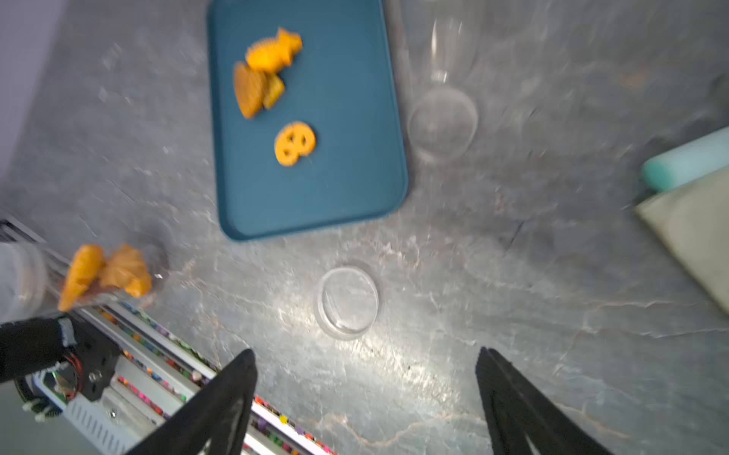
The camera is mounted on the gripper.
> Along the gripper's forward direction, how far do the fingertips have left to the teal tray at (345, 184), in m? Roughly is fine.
0.19
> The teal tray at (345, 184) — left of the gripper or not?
Yes
